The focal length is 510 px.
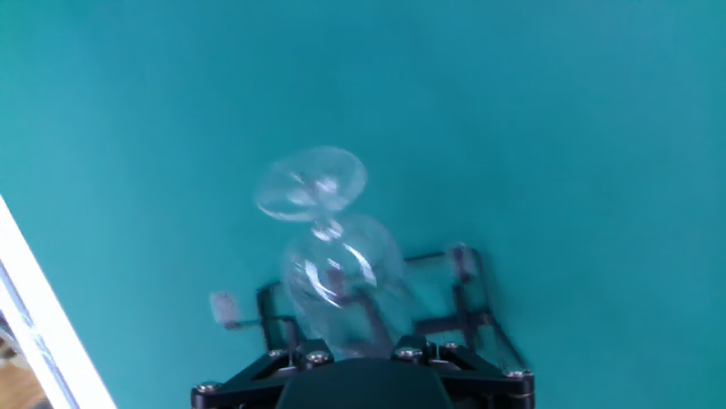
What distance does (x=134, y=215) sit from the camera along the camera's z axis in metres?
0.48

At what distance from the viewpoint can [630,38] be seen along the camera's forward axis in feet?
1.45

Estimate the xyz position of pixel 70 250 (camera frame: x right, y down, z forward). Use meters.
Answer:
(-0.277, 0.036, 0.480)

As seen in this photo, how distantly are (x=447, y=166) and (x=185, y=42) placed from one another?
265 mm

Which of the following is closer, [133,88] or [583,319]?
[583,319]

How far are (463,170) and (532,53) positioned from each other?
118 millimetres

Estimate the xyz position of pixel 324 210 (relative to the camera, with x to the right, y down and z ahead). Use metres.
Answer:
(-0.038, -0.001, 0.462)

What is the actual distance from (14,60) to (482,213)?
46.0 cm

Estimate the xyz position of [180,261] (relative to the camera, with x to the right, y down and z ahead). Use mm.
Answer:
(-172, 46, 472)

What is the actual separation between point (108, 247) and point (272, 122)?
192 millimetres

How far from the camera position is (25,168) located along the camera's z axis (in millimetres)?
483

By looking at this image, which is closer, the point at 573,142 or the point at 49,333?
the point at 573,142

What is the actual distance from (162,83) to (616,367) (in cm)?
47.5

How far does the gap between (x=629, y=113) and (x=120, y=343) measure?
0.50 m

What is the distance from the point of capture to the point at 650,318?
440 mm

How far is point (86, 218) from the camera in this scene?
47.9cm

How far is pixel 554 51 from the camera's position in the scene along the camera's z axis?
1.468 ft

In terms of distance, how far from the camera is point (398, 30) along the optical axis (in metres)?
0.46

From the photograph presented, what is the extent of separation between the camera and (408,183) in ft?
1.50

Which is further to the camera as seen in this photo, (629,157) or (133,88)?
(133,88)

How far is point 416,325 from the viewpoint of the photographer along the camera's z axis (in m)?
0.45
